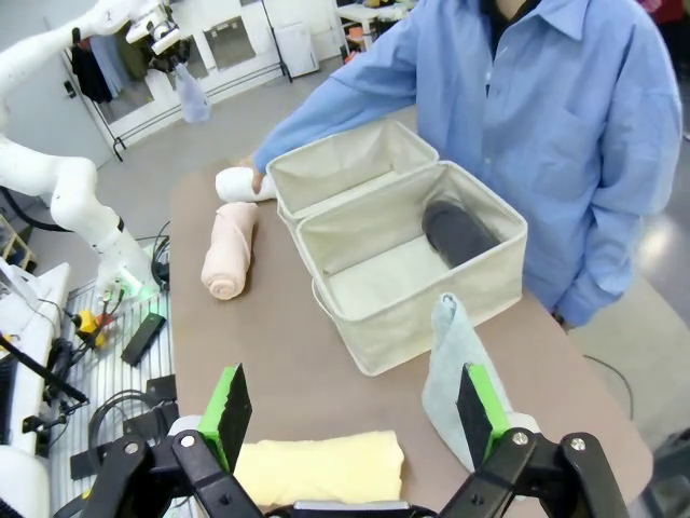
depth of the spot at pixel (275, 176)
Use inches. 29.7in.
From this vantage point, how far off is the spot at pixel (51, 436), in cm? 72.2cm.
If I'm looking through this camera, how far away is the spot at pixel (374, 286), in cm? 65.4cm.
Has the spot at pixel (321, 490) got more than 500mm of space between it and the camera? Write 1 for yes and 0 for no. 0
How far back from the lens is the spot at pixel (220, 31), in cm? 345.3cm.
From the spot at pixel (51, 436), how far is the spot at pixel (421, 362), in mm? 917mm.
